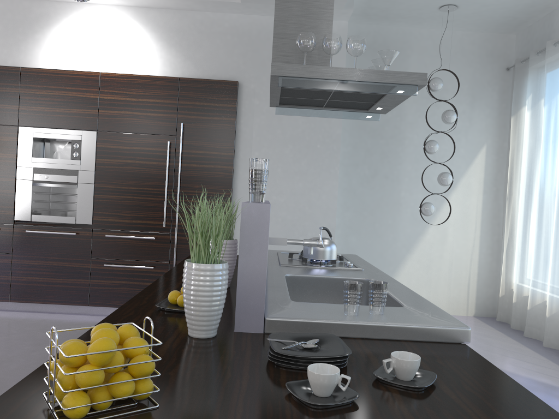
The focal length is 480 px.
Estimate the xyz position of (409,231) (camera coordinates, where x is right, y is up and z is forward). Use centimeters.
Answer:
(160, -27, 597)

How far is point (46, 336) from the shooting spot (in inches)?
167

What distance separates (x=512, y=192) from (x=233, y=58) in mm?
3542

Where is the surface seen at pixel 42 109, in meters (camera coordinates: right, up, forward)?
(-2.41, 1.02, 4.91)

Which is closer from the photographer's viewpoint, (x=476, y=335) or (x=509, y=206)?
(x=476, y=335)

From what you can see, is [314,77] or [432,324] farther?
[314,77]

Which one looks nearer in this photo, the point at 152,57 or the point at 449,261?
the point at 152,57

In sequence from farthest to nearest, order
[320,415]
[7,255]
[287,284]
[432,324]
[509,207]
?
[509,207] → [7,255] → [287,284] → [432,324] → [320,415]

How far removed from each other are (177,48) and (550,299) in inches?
177

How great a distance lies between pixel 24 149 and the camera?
4919 millimetres

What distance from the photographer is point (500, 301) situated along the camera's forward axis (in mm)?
5718

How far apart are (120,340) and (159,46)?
4444mm

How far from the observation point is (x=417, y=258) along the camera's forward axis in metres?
5.98

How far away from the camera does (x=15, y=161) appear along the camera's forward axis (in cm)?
492

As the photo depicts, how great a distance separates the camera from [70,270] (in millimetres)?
4958

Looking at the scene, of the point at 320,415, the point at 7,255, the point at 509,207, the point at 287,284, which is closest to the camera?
the point at 320,415

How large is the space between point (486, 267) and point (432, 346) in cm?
484

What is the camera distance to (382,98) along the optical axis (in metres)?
3.24

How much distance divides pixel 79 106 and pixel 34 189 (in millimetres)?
956

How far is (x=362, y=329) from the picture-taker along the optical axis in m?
1.68

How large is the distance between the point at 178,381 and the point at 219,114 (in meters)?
4.03

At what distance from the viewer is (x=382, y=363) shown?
1.28 metres

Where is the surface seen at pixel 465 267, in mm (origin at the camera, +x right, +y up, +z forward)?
(2312, -721, 6003)
